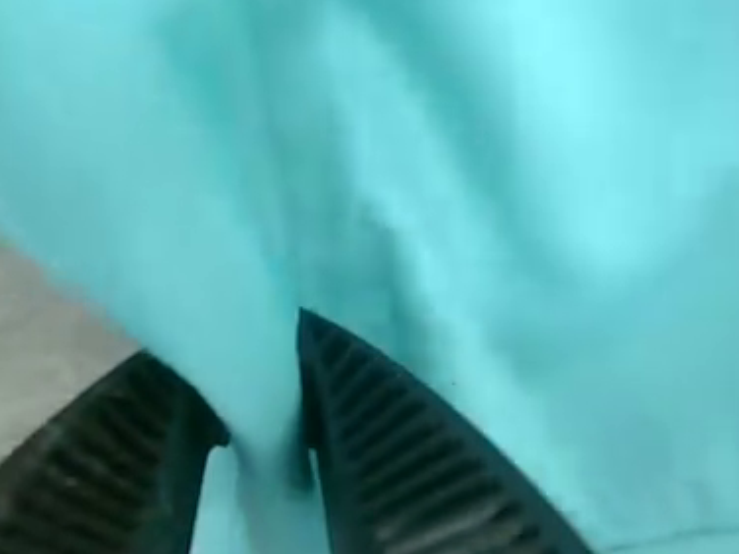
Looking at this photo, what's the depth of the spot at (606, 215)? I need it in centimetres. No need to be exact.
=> Roughly 14 centimetres
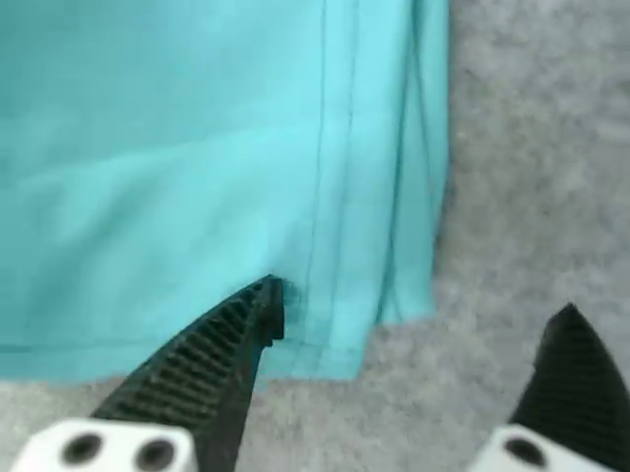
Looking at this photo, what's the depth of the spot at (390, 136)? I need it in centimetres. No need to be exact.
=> Roughly 12 centimetres
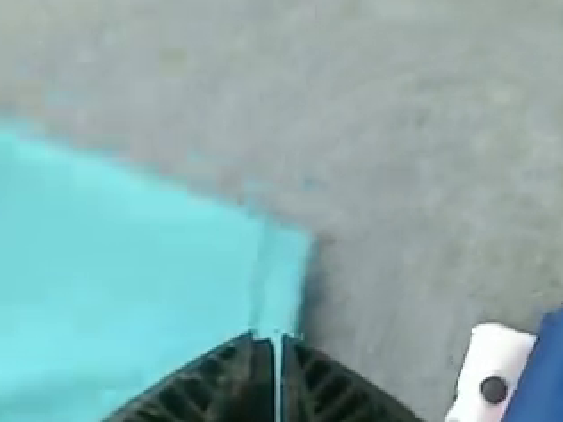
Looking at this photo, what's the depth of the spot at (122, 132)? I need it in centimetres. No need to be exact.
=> Roughly 28 centimetres
